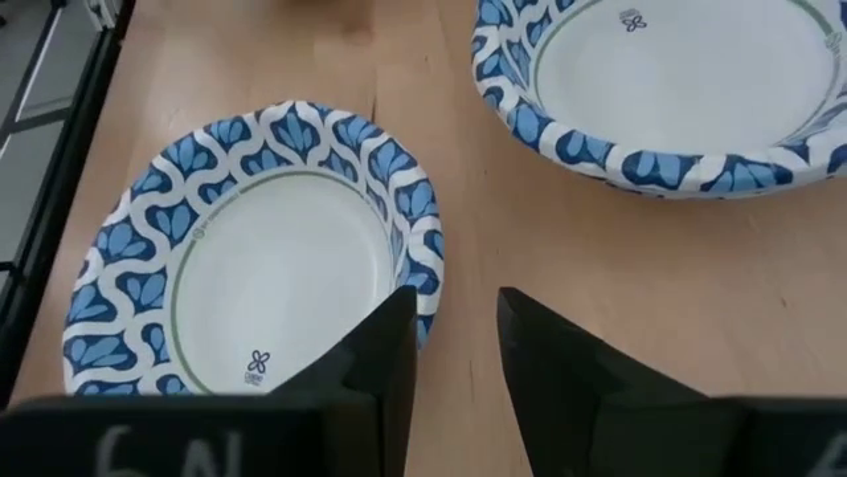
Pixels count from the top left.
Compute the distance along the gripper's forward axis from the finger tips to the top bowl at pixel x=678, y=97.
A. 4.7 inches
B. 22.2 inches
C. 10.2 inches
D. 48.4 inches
A.

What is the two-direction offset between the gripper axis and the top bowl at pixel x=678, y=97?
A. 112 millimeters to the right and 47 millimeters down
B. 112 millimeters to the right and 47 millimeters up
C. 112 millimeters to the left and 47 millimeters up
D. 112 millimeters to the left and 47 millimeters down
B.

